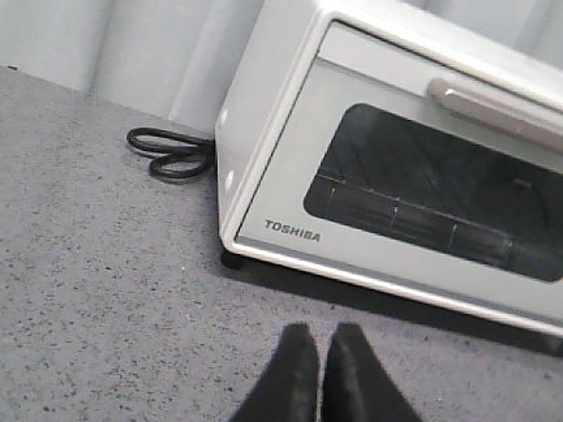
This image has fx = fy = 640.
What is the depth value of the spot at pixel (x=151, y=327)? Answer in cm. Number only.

38.8

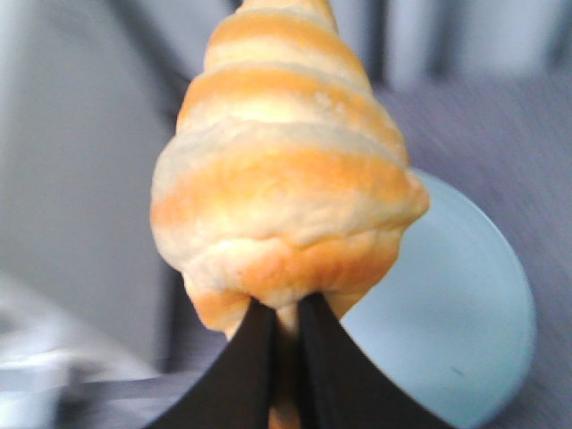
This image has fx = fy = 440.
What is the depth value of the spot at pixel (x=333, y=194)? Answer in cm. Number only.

11.4

